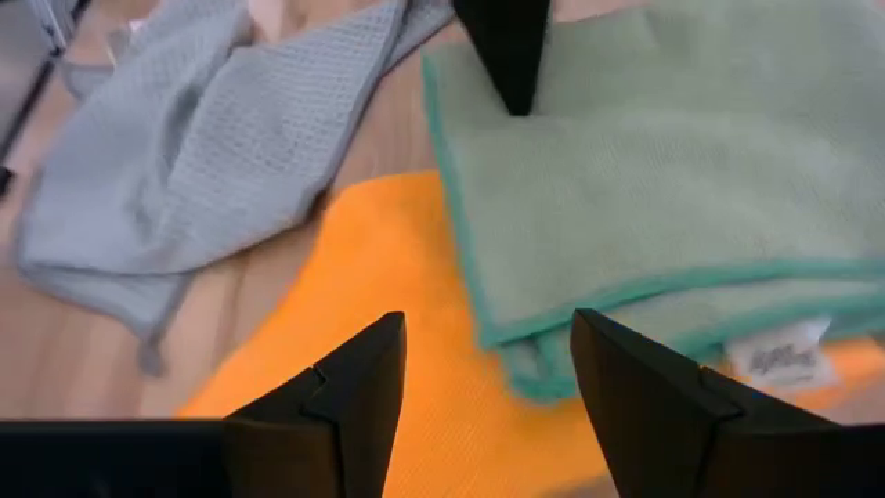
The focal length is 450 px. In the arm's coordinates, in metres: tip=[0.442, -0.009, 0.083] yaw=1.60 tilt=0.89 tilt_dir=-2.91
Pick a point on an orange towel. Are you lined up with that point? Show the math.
Orange towel: pixel (487, 444)
Spot straight below the gripper: (517, 389)
Error right in the picture: about -0.014 m
Error up in the picture: about -0.019 m
Picture right, in the arm's axes = (cos(yaw), sin(yaw)) = (cos(1.60), sin(1.60)) = (-0.029, 1.000)
Picture up, in the arm's axes = (-sin(yaw), cos(yaw)) = (-1.000, -0.029)
Move = error right * picture right + error up * picture up = -0.014 * (-0.029, 1.000) + (-0.019) * (-1.000, -0.029) = (0.019, -0.013) m
New position = tip + move = (0.442, -0.009) + (0.019, -0.013) = (0.461, -0.022) m
Length of the move = sqrt(0.019^2 + (-0.013)^2) = 0.023 m
Lined up (within 0.02 m)? 0.023 >= 0.02, so no
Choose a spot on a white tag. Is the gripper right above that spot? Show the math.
White tag: pixel (776, 357)
Spot straight below the gripper: (517, 389)
Error right in the picture: about 0.096 m
Error up in the picture: about 0.010 m
Picture right, in the arm's axes = (cos(yaw), sin(yaw)) = (cos(1.60), sin(1.60)) = (-0.029, 1.000)
Picture up, in the arm's axes = (-sin(yaw), cos(yaw)) = (-1.000, -0.029)
Move = error right * picture right + error up * picture up = 0.096 * (-0.029, 1.000) + 0.010 * (-1.000, -0.029) = (-0.013, 0.096) m
New position = tip + move = (0.442, -0.009) + (-0.013, 0.096) = (0.429, 0.087) m
Length of the move = sqrt((-0.013)^2 + 0.096^2) = 0.097 m
Lined up (within 0.02 m)? 0.097 >= 0.02, so no
